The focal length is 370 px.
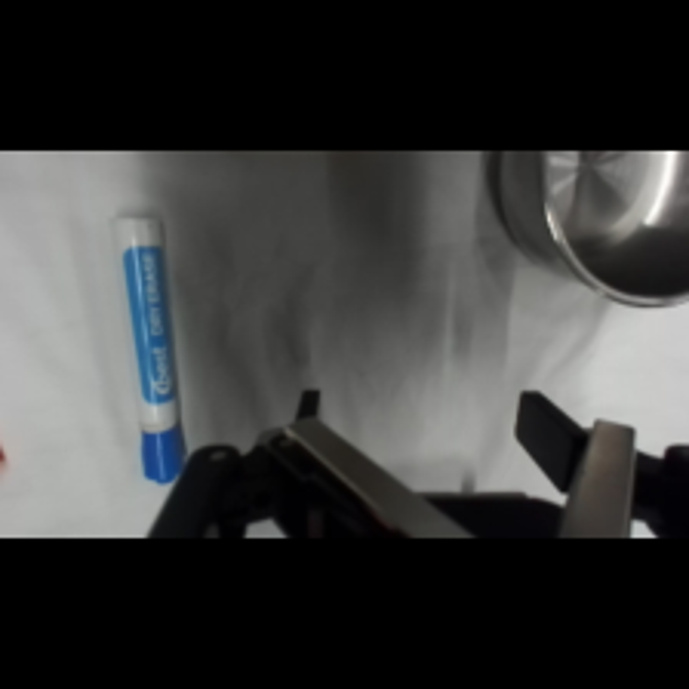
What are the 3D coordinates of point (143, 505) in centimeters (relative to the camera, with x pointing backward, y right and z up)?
(-20.0, -10.9, -8.4)

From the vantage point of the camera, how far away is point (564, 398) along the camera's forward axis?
23.8cm

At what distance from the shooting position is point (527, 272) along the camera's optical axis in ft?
0.690

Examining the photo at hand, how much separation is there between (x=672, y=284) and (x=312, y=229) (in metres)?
0.177

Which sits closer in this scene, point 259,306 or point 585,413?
point 259,306

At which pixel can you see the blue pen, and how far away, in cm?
[152, 342], 16.3 cm

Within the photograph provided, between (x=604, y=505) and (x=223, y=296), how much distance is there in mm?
164

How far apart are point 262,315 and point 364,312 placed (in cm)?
5.2

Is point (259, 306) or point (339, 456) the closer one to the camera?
point (339, 456)

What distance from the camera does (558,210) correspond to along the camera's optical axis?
0.661 feet

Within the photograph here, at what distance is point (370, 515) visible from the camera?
3.08 inches

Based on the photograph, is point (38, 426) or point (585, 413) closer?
point (38, 426)

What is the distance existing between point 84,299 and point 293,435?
0.131 m

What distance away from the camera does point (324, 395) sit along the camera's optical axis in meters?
0.204

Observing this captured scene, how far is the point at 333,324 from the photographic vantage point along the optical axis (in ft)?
0.640

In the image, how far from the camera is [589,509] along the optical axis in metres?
0.075

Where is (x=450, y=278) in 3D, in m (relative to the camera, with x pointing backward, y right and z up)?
(-0.202, 0.057, 0.039)

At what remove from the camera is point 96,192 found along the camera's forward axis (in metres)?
0.160
